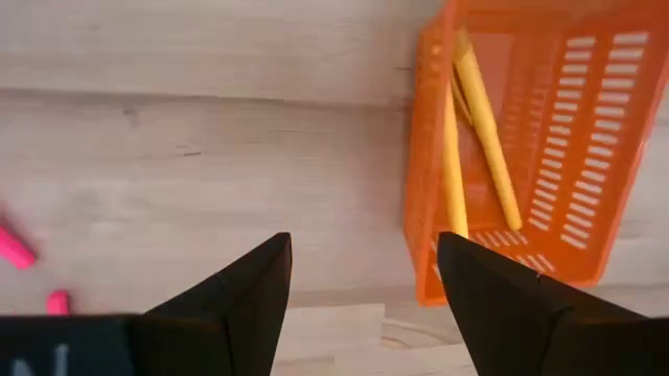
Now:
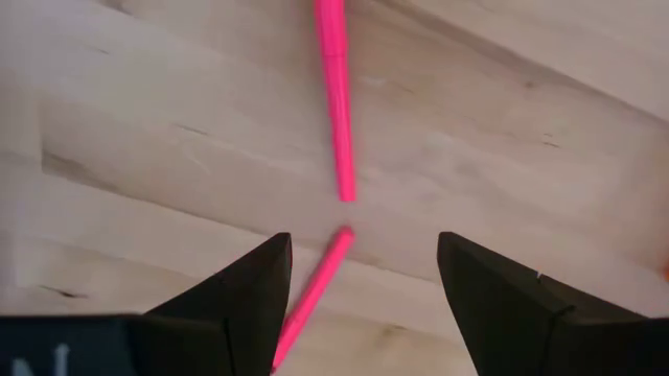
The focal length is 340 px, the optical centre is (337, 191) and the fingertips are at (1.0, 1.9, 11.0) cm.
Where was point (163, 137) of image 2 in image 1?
out of view
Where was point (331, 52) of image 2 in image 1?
out of view
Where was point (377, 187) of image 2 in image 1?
[57, 243]
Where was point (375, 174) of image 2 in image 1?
[47, 234]
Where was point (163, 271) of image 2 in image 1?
out of view
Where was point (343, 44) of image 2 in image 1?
out of view
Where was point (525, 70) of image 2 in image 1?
[113, 101]
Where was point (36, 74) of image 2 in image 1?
out of view
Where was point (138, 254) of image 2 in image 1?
out of view
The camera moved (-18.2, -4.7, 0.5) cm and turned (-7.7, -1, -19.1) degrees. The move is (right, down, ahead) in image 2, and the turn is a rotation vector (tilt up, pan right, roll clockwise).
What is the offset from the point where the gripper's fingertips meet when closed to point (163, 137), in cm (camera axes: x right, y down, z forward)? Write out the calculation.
Same point in image 1: out of view, so can't triangulate
Depth by eye ~ 18.0 cm
Right of the camera = (x - centre x) * depth / focal length = (163 - 337) * 18.0 / 340 = -9.2 cm
Down from the camera = (y - centre y) * depth / focal length = (137 - 191) * 18.0 / 340 = -2.9 cm
Offset = (right, down, depth) - fingertips = (-9.2, -2.9, 18.0) - (1.0, 1.9, 11.0) = (-10.2, -4.8, 7.0) cm
Between the fingers? no
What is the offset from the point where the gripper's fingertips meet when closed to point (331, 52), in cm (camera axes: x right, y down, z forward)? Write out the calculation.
Same point in image 1: out of view, so can't triangulate
Depth by eye ~ 15.0 cm
Right of the camera = (x - centre x) * depth / focal length = (331 - 337) * 15.0 / 340 = -0.3 cm
Down from the camera = (y - centre y) * depth / focal length = (52 - 191) * 15.0 / 340 = -6.1 cm
Offset = (right, down, depth) - fingertips = (-0.3, -6.1, 15.0) - (1.0, 1.9, 11.0) = (-1.3, -8.0, 4.0) cm
Between the fingers? no
